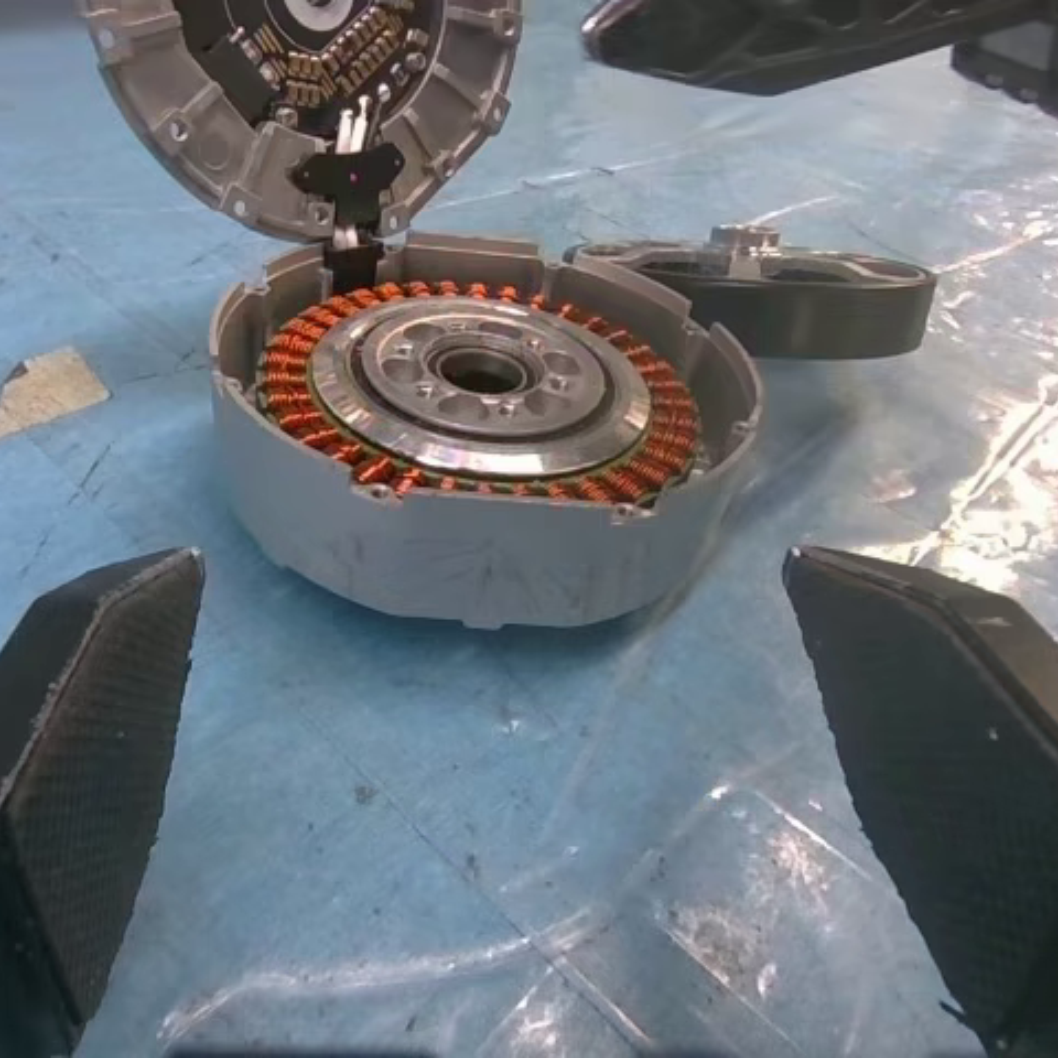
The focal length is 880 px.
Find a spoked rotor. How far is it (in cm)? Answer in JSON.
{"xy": [799, 307], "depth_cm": 17.2}
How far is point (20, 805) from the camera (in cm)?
6.0
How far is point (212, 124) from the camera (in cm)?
15.7
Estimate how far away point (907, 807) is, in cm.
8.1
